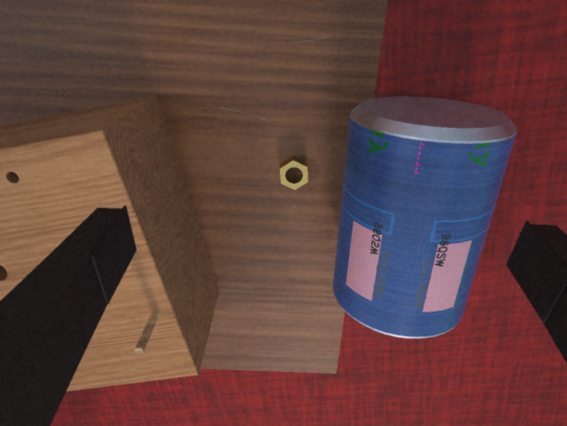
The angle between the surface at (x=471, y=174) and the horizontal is 13 deg.
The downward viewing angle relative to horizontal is 63 deg.
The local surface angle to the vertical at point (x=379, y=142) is 42 deg.
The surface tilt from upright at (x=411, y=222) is 73 deg.
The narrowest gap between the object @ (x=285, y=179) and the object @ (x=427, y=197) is 24 millimetres.
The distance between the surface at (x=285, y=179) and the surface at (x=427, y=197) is 90 millimetres.
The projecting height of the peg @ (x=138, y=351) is 25 millimetres.
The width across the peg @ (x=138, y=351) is 4 millimetres.
